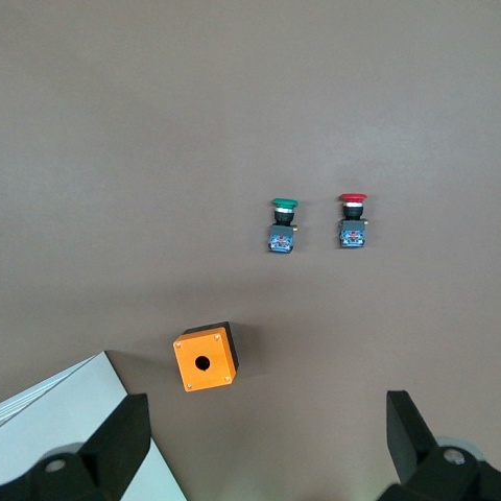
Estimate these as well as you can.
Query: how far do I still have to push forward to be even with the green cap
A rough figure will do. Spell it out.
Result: seventeen inches
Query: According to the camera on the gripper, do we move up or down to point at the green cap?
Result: up
